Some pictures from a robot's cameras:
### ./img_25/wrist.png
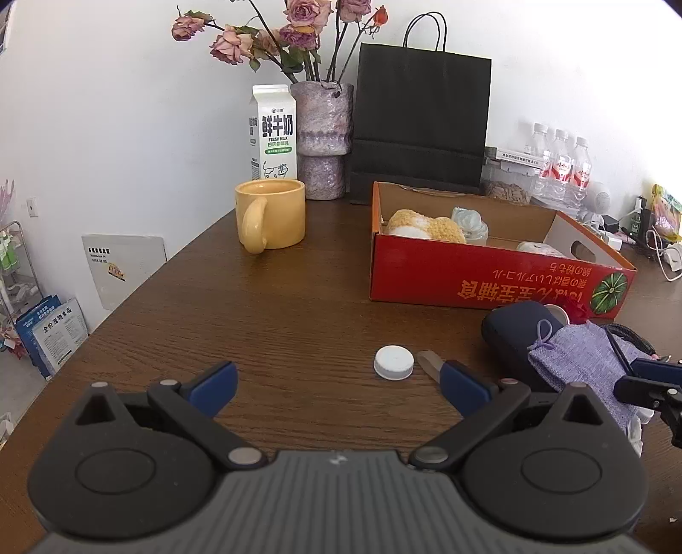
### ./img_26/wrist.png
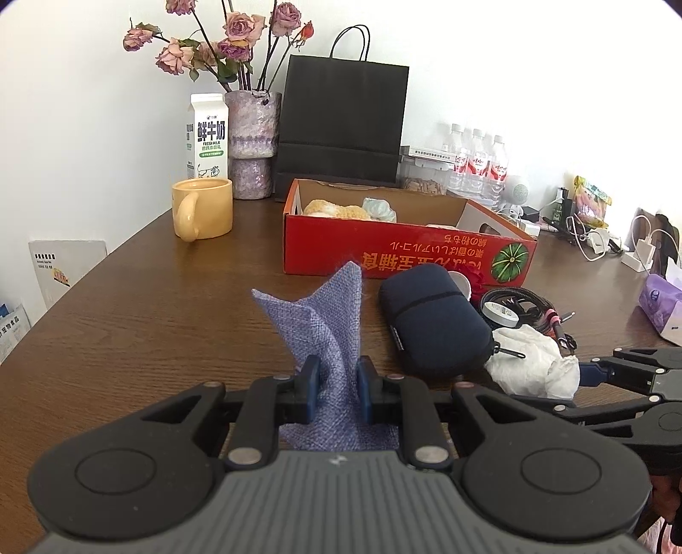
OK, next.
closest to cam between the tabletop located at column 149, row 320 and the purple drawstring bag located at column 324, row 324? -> the purple drawstring bag
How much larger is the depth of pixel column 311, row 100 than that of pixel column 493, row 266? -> approx. 199 mm
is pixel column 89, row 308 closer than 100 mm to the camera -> no
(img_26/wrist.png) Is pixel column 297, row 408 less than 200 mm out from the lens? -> yes
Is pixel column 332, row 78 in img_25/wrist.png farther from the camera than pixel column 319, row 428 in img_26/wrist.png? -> yes
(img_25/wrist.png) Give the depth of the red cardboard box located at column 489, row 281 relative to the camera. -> approx. 284 mm
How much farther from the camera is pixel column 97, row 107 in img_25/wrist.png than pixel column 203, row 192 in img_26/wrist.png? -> 244 mm
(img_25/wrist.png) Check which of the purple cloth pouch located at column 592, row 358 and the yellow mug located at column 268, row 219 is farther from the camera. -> the yellow mug
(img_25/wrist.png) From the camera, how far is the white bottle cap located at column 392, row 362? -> approx. 226 mm
